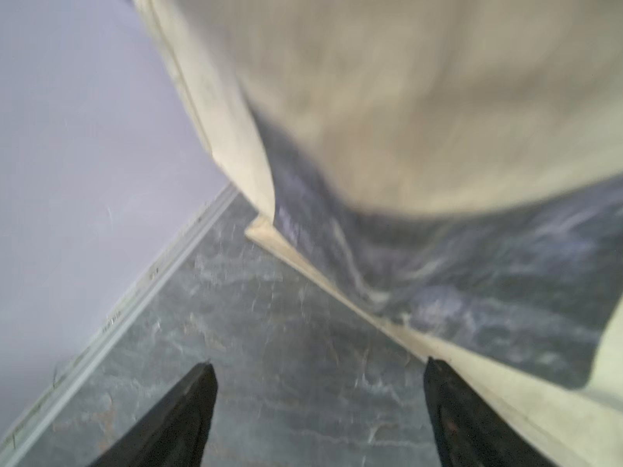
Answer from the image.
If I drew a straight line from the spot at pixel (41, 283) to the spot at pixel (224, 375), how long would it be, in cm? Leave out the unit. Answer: 17.3
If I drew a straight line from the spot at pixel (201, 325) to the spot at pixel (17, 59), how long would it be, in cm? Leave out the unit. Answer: 22.5
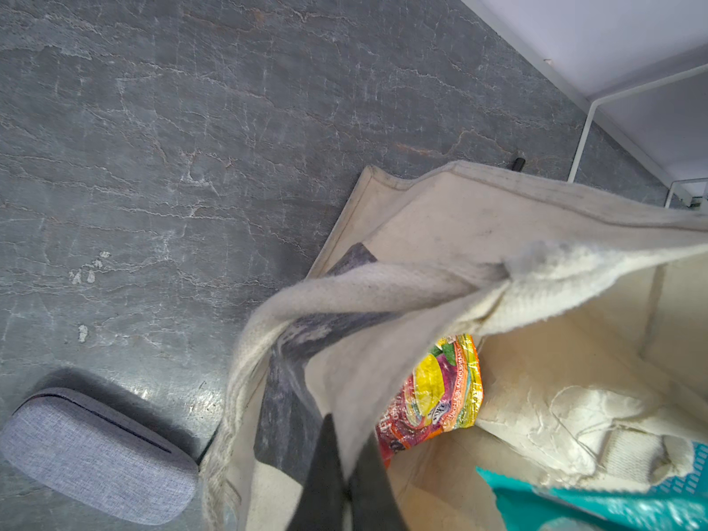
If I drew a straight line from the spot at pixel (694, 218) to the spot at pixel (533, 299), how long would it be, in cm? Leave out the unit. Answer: 6.1
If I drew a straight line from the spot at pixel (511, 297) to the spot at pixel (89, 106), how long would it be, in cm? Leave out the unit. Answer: 33.9
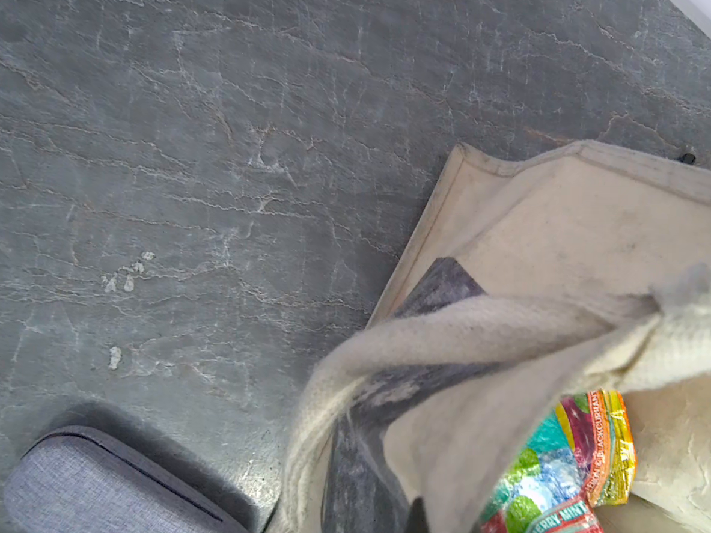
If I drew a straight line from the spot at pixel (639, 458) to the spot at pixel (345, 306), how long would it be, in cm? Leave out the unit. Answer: 24.9
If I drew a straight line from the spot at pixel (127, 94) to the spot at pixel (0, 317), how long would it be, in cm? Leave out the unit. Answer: 15.4
